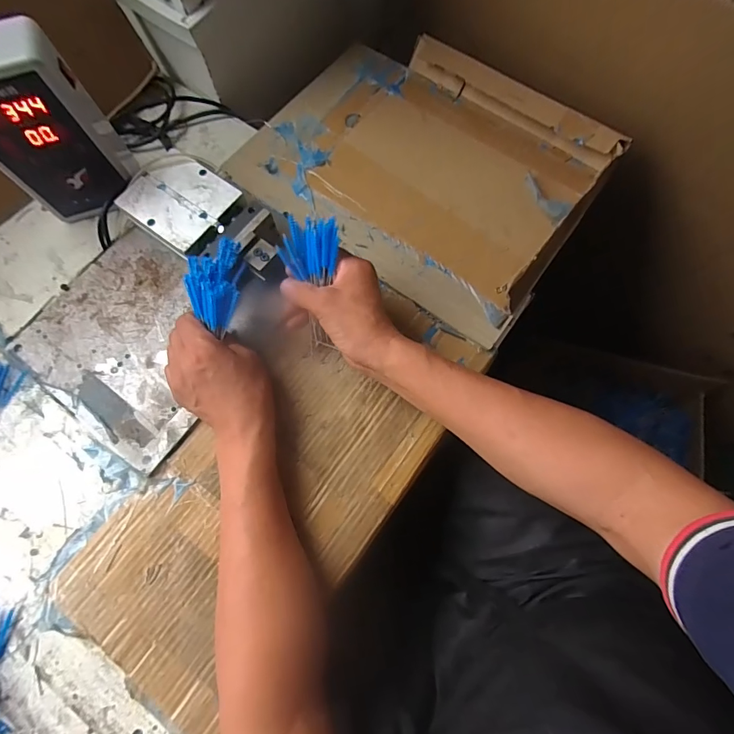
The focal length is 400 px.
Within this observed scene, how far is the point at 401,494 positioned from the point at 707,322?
2.372 feet

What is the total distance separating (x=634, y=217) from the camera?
70.8 cm

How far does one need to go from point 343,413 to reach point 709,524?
298mm

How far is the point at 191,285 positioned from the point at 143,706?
14.80 inches

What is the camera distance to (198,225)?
17.43 inches

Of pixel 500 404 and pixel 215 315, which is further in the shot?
pixel 215 315

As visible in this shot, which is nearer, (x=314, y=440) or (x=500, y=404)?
(x=500, y=404)

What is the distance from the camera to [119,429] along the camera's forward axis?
41.7 cm

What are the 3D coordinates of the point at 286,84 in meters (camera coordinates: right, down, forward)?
(-0.113, -0.398, 0.568)

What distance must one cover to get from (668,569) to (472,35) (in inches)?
27.05

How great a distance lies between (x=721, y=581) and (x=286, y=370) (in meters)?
0.371

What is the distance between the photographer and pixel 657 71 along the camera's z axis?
0.506 meters

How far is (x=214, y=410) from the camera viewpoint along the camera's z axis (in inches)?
14.72

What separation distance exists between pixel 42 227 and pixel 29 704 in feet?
1.666

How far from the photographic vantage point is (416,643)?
17.41 inches

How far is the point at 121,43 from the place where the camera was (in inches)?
20.37

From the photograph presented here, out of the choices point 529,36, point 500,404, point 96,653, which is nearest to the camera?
point 500,404

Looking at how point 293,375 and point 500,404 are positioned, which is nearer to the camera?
point 500,404

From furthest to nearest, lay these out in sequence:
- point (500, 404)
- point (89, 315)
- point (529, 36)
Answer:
1. point (529, 36)
2. point (89, 315)
3. point (500, 404)

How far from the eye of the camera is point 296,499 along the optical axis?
1.309ft

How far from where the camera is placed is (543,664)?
11.08 inches

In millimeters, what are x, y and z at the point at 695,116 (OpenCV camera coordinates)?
(433, -330, 530)

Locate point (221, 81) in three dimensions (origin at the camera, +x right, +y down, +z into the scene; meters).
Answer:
(-0.192, -0.377, 0.531)
